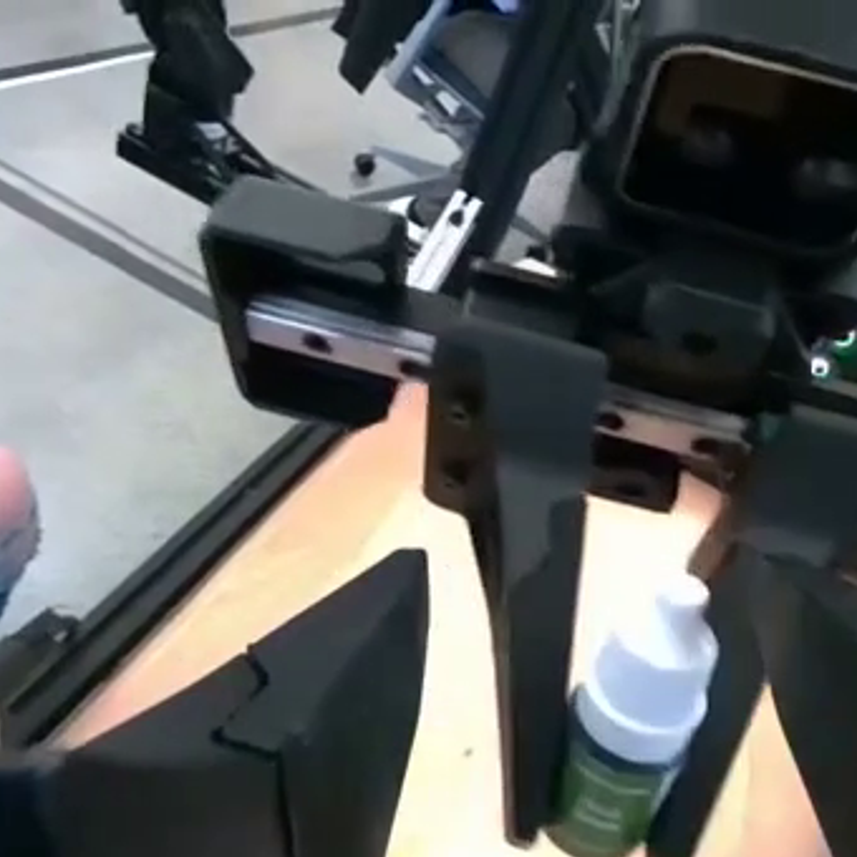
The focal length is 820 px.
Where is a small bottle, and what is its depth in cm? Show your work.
Location: (638, 707)
Opposite edges: (579, 690), (688, 743)
Span in pixels = √((688 − 579)² + (743 − 690)²) = 121 px
Real span ≈ 1.6 cm
Depth = focal length × real span / span in pixels = 820 × 1.6 / 121 = 10.8 cm
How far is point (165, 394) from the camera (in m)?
1.615
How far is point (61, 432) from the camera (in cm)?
145.6
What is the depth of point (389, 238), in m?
0.146
